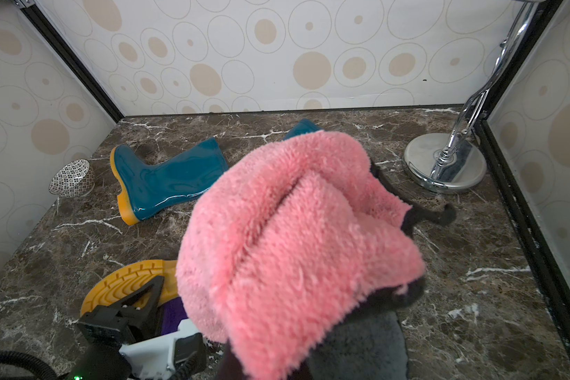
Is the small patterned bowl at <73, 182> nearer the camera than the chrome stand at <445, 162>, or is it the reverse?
the chrome stand
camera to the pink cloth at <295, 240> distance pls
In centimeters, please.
6 cm
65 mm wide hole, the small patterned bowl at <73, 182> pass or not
nope
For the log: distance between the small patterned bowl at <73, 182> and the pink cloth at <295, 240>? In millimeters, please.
811 mm
